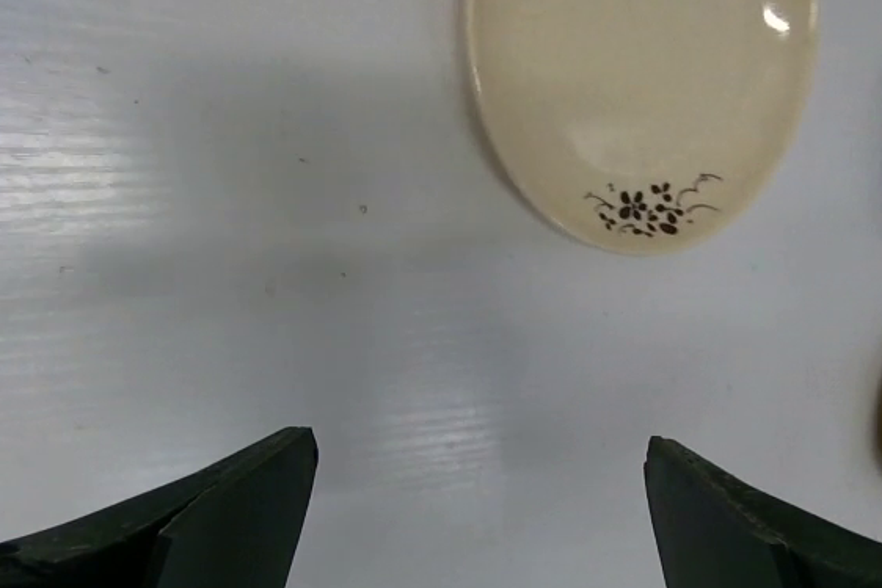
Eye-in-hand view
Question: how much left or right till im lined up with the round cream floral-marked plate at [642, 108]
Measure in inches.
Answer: 2.4 to the right

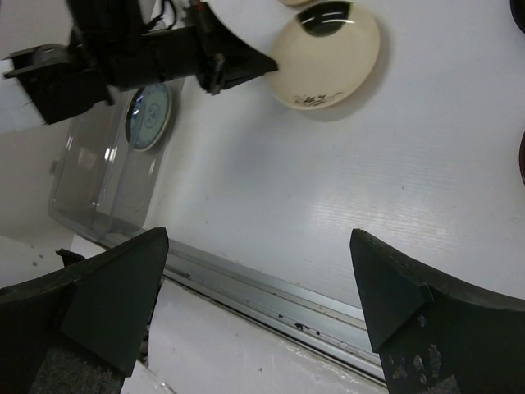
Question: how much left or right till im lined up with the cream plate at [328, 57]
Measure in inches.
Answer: 3.3 to the right

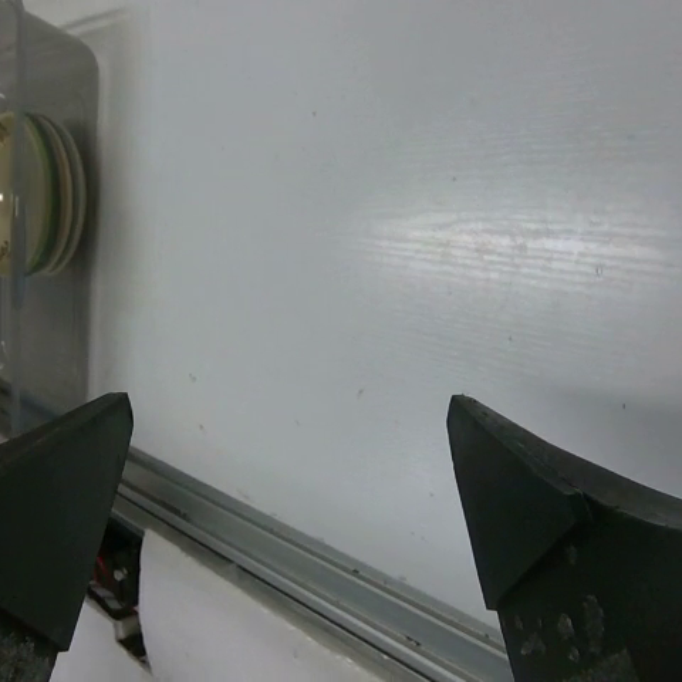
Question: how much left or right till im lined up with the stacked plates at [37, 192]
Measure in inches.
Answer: 9.0 to the left

